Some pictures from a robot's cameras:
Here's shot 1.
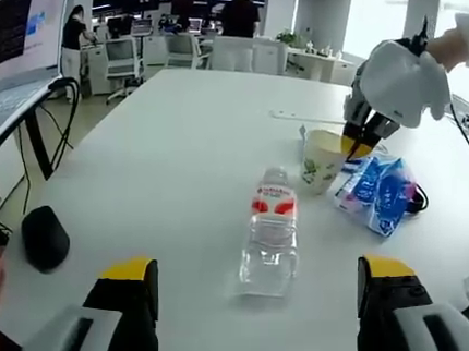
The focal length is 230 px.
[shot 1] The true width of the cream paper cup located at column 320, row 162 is 6.0cm.
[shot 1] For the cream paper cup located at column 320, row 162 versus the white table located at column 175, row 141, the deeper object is the white table.
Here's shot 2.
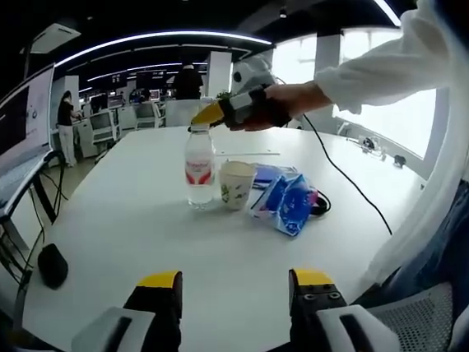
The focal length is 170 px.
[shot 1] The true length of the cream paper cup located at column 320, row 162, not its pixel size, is 9.8cm.
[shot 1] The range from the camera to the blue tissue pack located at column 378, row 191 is 30.2cm.
